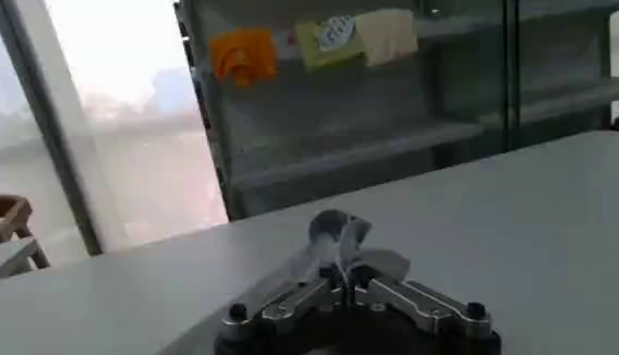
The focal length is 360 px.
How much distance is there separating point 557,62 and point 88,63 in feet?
7.03

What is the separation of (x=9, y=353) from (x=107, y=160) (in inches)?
54.40

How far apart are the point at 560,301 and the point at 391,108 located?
4.390 feet

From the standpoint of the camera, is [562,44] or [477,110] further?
[562,44]

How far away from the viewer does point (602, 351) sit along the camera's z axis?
0.25m

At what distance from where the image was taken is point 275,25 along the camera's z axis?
4.674 feet

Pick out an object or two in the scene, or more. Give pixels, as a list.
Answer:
- cloth (339, 237)

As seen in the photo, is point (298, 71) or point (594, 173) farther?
point (298, 71)

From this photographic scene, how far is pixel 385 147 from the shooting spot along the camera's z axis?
3.908 ft

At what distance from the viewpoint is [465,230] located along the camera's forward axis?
0.45 meters

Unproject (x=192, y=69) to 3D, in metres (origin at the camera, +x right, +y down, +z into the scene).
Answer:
(-0.300, -0.278, 0.933)

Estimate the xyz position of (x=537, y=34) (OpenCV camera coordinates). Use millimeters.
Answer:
(1081, -678, 1659)

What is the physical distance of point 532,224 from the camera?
0.43 metres

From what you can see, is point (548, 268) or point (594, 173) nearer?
point (548, 268)

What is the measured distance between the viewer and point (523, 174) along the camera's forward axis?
578mm

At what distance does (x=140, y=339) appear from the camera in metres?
0.36

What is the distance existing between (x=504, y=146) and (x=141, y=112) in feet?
4.75

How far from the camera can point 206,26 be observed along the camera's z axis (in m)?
1.37
